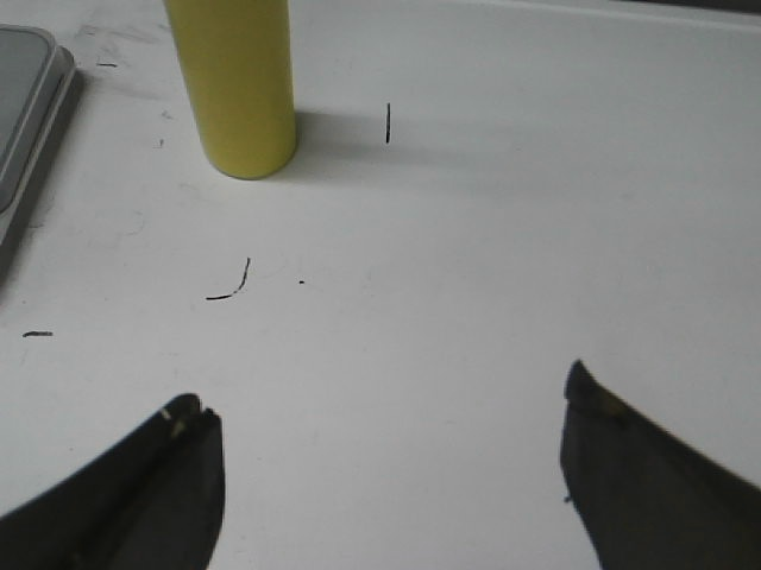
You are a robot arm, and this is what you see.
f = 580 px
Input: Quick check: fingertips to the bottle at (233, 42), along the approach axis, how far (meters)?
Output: 0.22
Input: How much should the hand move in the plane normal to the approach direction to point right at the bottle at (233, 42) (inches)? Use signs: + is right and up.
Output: (-3, 3)
